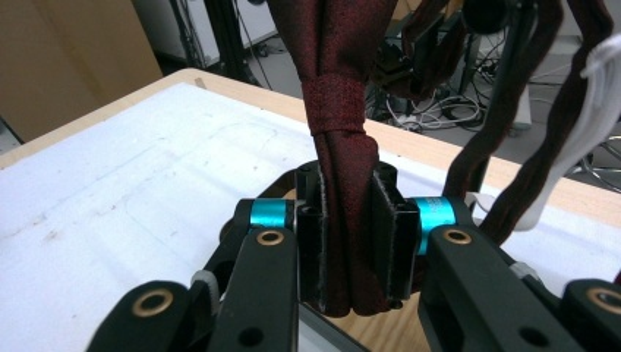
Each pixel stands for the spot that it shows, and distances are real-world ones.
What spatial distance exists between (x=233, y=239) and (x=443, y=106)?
1621 millimetres

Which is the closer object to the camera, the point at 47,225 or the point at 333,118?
the point at 333,118

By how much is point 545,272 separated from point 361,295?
0.622ft

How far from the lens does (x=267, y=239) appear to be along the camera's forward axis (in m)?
0.07

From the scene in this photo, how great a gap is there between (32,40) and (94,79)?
10.42 inches

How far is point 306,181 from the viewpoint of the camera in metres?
0.10

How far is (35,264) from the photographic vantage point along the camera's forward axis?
0.890 feet

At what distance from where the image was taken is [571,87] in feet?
0.29

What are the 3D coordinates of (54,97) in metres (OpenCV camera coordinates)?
(-1.192, -0.370, 1.475)

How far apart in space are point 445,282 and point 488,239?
0.061 feet

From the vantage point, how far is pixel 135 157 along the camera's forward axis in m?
0.38

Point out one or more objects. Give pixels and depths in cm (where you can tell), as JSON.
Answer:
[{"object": "dark red bow tie", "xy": [340, 138]}, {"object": "white strap", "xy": [588, 131], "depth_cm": 8.8}]

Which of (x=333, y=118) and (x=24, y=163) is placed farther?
(x=24, y=163)

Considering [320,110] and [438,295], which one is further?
[320,110]

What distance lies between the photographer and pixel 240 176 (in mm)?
327

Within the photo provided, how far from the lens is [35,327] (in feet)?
0.75

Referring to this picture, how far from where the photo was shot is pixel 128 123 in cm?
44.1

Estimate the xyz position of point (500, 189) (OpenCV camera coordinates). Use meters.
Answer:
(0.181, 0.013, 0.300)
